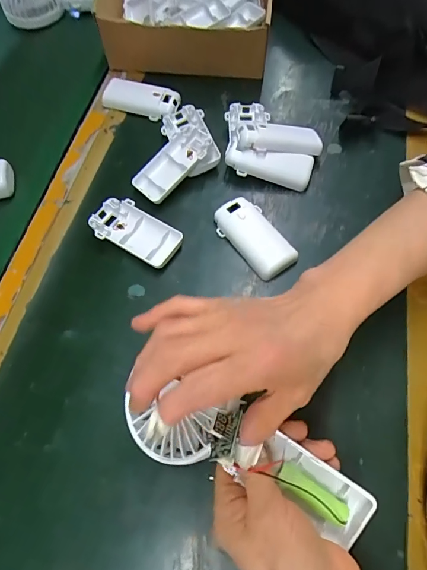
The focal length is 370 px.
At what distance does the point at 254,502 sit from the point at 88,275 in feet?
0.830

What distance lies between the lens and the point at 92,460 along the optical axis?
0.295 meters

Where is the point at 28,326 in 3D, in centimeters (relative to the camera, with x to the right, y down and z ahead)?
(-17.3, 3.9, 34.7)

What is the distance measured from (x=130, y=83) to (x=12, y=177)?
190 millimetres

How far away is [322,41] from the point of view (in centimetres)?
51.5

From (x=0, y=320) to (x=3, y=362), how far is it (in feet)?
0.135

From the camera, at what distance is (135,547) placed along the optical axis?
272 mm

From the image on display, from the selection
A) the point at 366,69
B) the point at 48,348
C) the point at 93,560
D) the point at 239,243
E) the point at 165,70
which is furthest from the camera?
the point at 165,70

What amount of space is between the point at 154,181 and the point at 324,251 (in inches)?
7.72

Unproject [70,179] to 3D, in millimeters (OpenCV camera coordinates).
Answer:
(-164, -121, 425)

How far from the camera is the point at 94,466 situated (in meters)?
0.293

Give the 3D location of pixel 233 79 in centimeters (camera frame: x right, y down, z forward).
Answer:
(2.7, -27.5, 49.7)

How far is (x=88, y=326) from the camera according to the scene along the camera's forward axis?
34.6 centimetres

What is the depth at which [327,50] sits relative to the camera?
1.672ft

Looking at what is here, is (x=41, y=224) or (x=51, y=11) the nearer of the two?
(x=41, y=224)

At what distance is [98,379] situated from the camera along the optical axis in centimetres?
32.1

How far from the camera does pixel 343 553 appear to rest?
22.0 cm

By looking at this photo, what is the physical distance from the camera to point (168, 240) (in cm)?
36.9

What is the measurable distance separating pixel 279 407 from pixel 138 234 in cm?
23.5

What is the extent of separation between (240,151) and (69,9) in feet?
1.424

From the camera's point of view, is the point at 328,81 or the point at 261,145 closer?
the point at 261,145

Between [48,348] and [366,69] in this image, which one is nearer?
[48,348]

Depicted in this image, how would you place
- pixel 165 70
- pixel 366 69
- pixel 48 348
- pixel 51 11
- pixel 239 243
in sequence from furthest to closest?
pixel 51 11 → pixel 165 70 → pixel 366 69 → pixel 239 243 → pixel 48 348
